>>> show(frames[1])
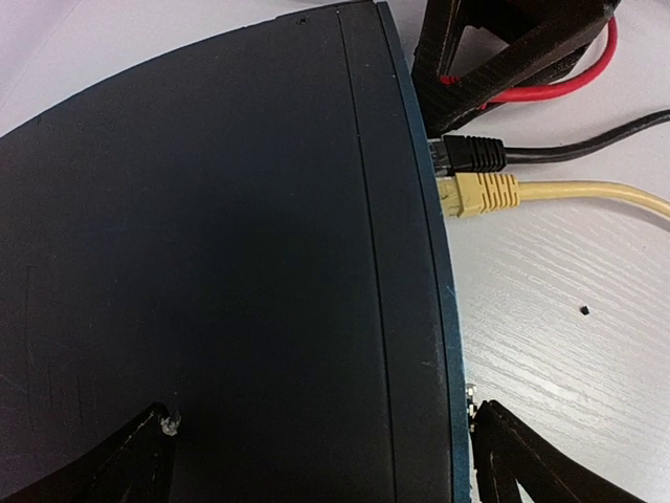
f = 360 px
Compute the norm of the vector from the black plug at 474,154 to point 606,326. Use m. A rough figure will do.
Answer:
About 0.09 metres
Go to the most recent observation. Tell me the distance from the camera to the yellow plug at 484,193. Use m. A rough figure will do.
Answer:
About 0.12 metres
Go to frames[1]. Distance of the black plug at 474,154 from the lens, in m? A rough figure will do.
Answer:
About 0.12 metres
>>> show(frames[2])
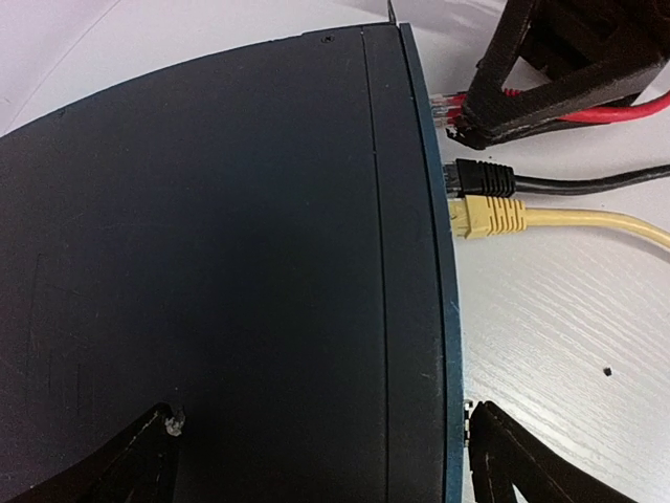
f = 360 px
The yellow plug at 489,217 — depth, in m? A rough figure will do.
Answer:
About 0.12 metres
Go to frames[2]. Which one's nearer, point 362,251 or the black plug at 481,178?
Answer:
Point 362,251
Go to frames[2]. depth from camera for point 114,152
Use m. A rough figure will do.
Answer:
About 0.14 metres
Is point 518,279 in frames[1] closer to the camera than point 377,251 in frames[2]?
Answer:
No
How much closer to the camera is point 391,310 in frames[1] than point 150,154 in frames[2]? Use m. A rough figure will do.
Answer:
0.03 metres
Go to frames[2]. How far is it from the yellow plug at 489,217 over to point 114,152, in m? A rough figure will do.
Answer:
About 0.16 metres
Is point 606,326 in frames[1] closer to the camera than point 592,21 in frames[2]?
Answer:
No
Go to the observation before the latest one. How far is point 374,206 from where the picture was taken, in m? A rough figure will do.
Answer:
About 0.11 metres
